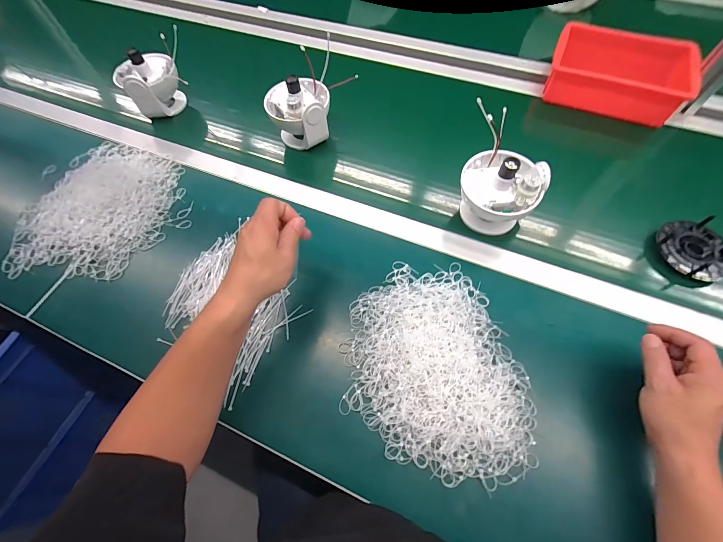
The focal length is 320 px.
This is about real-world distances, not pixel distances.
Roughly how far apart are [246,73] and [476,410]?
74.1 cm

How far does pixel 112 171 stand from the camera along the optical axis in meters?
0.585

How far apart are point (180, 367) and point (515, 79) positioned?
868mm

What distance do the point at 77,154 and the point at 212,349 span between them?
1.972ft

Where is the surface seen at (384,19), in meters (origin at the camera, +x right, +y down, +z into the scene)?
(0.076, -0.814, 1.041)

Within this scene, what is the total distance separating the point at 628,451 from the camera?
35.8cm

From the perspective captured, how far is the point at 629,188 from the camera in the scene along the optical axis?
764 mm

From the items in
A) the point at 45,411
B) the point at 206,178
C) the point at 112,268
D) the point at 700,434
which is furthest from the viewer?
the point at 45,411

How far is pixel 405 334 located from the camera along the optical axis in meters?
0.412

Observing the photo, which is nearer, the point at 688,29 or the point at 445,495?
the point at 445,495

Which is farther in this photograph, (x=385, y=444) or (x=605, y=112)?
(x=605, y=112)

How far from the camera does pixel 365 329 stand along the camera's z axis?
17.53 inches

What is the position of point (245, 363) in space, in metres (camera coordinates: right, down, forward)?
(-0.158, 0.126, 0.439)

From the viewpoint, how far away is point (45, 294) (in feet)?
1.650

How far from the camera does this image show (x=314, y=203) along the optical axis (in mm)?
607

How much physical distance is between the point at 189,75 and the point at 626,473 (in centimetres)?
93.6

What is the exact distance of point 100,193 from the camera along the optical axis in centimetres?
56.6

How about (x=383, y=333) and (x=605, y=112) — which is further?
(x=605, y=112)

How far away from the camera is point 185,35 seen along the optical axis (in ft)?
1.976

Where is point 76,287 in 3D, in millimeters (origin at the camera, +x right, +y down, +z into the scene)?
(-447, 26, 506)

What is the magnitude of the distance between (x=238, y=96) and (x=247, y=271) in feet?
1.746

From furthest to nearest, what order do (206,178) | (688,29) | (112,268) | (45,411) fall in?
(688,29)
(45,411)
(206,178)
(112,268)

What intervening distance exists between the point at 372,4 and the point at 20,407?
1.447m
